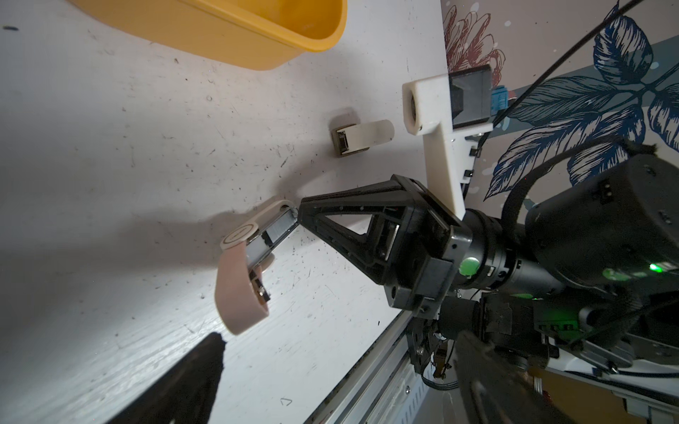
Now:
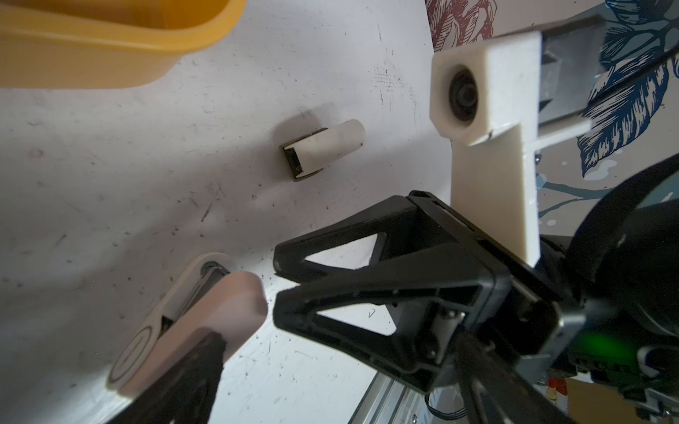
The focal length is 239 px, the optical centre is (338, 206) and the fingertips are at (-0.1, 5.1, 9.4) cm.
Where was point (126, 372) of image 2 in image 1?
[232, 242]
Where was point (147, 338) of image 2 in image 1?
[247, 230]
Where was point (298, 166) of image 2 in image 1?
[345, 145]
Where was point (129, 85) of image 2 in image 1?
[258, 68]
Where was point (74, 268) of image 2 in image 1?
[216, 171]
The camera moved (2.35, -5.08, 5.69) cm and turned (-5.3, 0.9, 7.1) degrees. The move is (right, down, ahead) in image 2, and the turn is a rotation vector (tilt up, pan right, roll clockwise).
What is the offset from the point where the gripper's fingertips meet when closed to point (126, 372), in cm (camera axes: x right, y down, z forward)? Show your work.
Match in image 1: (232, 242)
Lens distortion: small
Without the rotation = (232, 242) rotated by (5.3, -0.9, -7.1) degrees = (233, 233)
Parallax in y = 233 - 372 = -139 px
Pixels from centre = 233 - 206 = 27 px
Depth = (focal length * move down - pixels from centre * move ahead) / parallax = (239 * (-5.08) - 27 * 5.69) / (-139) = (-1214.12 - 153.63) / (-139) = -1367.75 / (-139) = 9.8 cm
Right of the camera ≈ -8.7 cm
Down from the camera ≈ 6.4 cm
From the fingertips = (right, down, depth) - fingertips = (-8.7, 6.4, 9.8) - (-0.1, 5.1, 9.4) = (-8.6, 1.3, 0.4) cm
If I closed now, would that point be between the fingertips? no
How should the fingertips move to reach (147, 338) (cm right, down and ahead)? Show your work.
Match in image 1: (247, 230)
Lens distortion: small
Without the rotation = (247, 230) rotated by (5.3, -0.9, -7.1) degrees = (246, 219)
Parallax in y = 219 - 338 = -119 px
Pixels from centre = 219 - 206 = 13 px
Depth = (focal length * move down - pixels from centre * move ahead) / parallax = (239 * (-5.08) - 13 * 5.69) / (-119) = (-1214.12 - 73.97) / (-119) = -1288.09 / (-119) = 10.8 cm
Right of the camera ≈ -8.6 cm
Down from the camera ≈ 5.6 cm
From the fingertips = (right, down, depth) - fingertips = (-8.6, 5.6, 10.8) - (-0.1, 5.1, 9.4) = (-8.5, 0.5, 1.4) cm
If I closed now, would that point be between the fingertips? no
